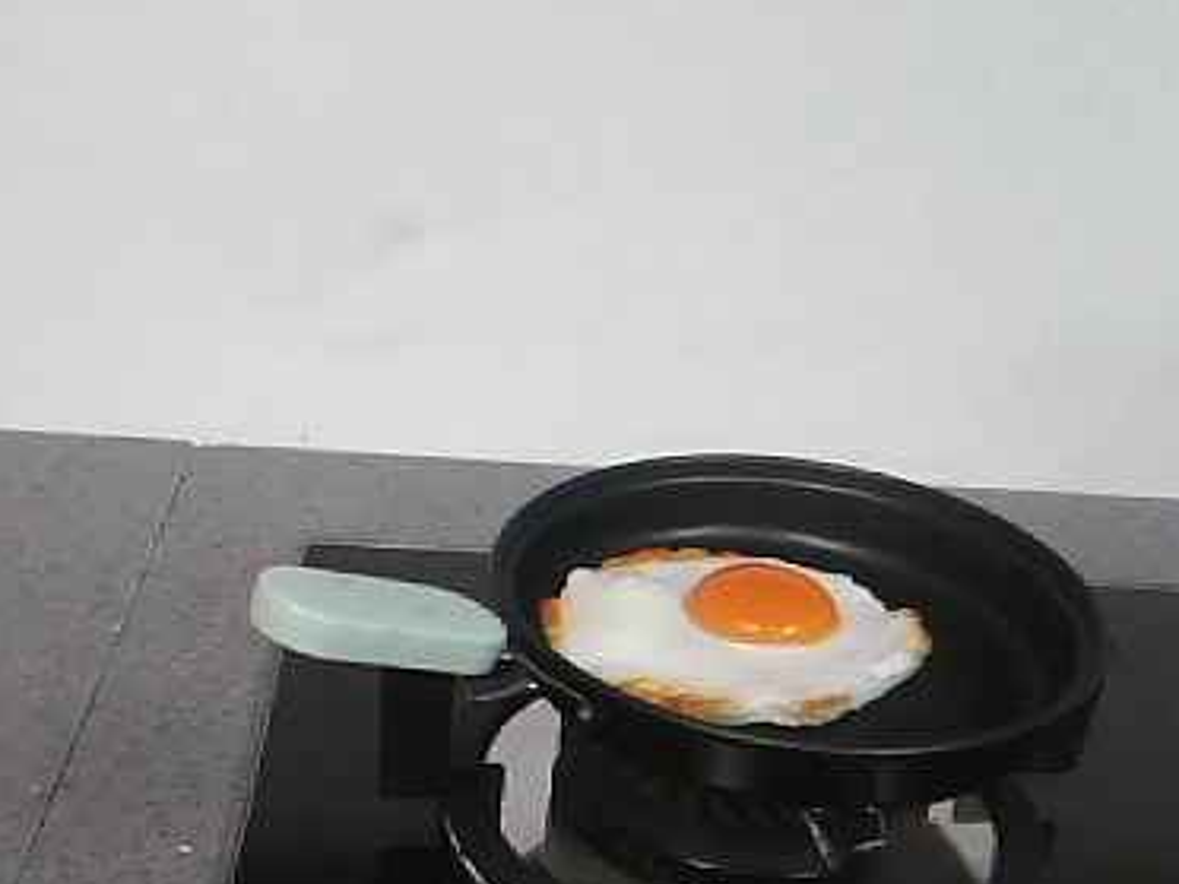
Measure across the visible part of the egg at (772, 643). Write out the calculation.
Real span ~ 10.4 cm
Edges: (542, 611), (919, 664)
Span in the image = sqrt((919 - 542)**2 + (664 - 611)**2) = 381 px
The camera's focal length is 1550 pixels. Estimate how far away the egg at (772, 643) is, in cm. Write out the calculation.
Depth = focal length * real span / span in the image = 1550 * 10.4 / 381 = 42.3 cm
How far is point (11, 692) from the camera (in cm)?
52.4
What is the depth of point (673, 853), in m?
0.42
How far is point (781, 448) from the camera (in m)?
0.71
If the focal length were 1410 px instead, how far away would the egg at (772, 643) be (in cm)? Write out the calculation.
Depth = focal length * real span / span in the image = 1410 * 10.4 / 381 = 38.5 cm
